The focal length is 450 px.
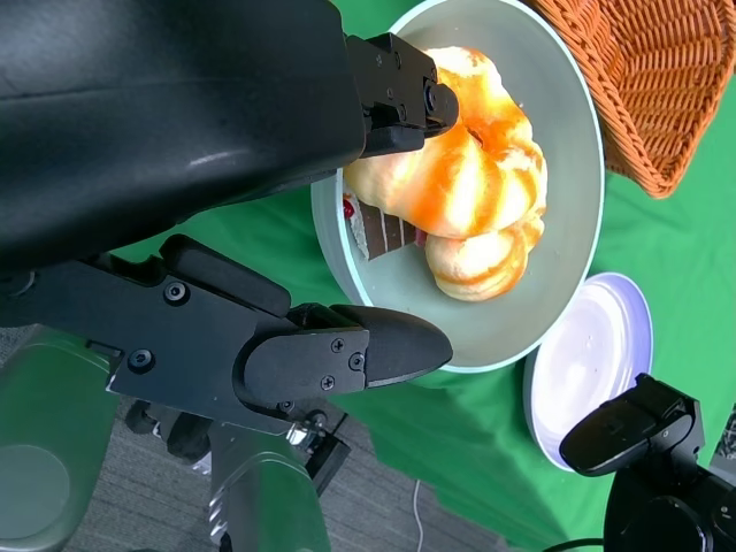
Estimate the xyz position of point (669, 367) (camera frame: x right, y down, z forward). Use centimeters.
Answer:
(35.7, 11.0, 54.1)

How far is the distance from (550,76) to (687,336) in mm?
461

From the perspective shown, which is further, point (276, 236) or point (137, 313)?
point (276, 236)

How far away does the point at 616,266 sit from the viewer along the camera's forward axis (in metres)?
0.460

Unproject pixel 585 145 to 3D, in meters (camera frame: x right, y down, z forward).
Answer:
(0.126, -0.079, 0.269)

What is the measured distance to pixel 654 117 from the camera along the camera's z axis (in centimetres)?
38.8

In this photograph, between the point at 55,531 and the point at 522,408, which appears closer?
the point at 55,531

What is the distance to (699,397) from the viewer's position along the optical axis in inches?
23.36

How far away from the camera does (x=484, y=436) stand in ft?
1.329

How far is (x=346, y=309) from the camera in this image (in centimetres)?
11.9

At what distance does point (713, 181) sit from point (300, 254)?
1.758 ft

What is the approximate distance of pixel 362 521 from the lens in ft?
3.867

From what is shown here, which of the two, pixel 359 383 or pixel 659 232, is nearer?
pixel 359 383

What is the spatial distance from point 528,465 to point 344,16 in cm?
41.5

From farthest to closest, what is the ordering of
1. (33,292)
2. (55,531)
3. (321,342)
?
(55,531), (321,342), (33,292)

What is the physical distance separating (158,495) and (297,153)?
1062mm

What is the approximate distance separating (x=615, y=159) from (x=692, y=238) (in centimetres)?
27.7

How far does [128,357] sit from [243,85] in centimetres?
4.8

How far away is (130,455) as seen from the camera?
0.884 m

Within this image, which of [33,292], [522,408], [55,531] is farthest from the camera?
[522,408]

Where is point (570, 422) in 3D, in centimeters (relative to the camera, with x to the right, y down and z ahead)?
(19.6, 14.6, 45.0)

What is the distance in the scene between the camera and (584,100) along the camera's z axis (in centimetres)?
25.4

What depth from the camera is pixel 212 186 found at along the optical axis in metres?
0.064
